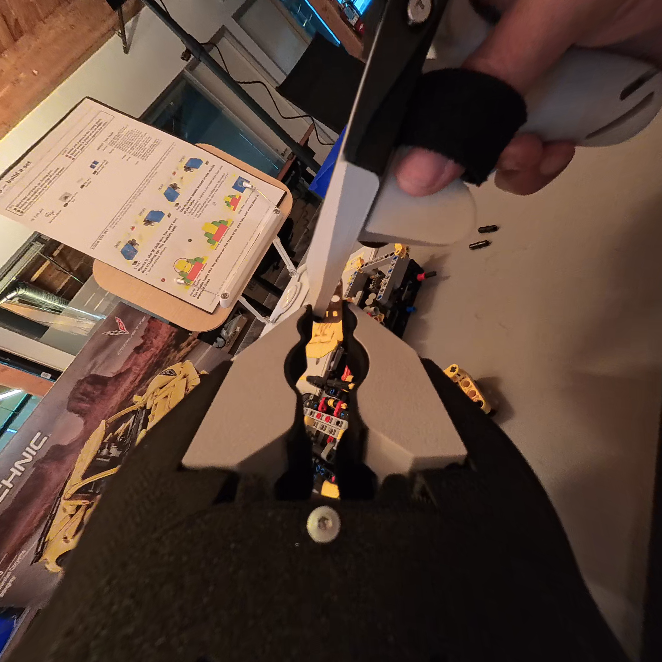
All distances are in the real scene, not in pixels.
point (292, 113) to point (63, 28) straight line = 272.5 centimeters
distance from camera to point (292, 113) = 450.1 centimeters
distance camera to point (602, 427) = 13.0 centimeters
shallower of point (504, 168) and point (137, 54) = Point (504, 168)
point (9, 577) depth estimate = 33.1 centimeters
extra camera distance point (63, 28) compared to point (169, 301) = 247.2 centimeters
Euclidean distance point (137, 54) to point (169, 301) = 480.0 centimeters
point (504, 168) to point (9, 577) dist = 62.2 centimeters
